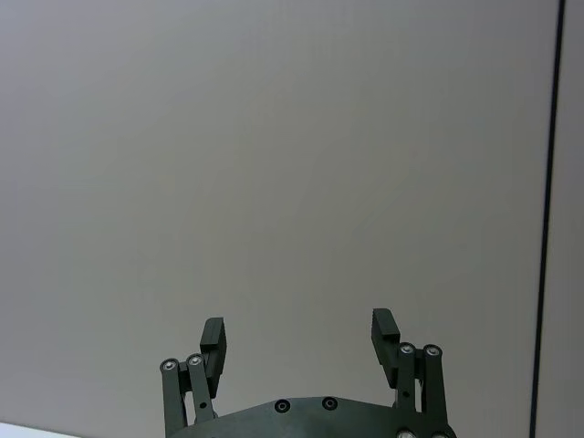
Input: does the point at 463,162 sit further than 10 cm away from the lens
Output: yes
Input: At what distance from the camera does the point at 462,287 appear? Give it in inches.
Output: about 10.6 in
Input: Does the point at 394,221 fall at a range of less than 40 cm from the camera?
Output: yes
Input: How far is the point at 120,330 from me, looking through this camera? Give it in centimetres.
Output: about 37.5 cm
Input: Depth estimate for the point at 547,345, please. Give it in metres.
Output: about 0.258 m
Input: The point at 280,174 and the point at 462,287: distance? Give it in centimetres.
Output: about 16.5 cm
